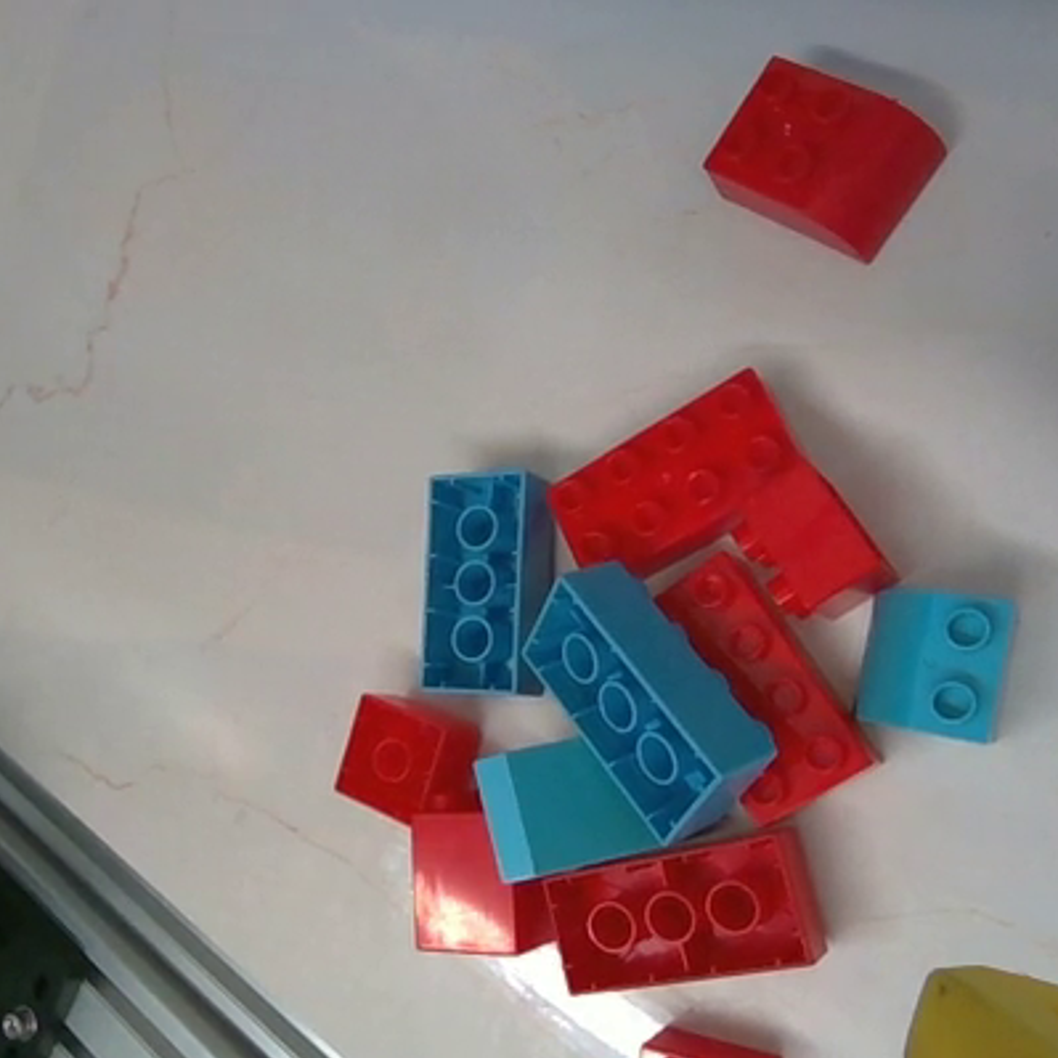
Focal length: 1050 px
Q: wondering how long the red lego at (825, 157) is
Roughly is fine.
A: Approximately 5 cm.
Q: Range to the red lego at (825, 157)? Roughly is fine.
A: Approximately 26 cm.
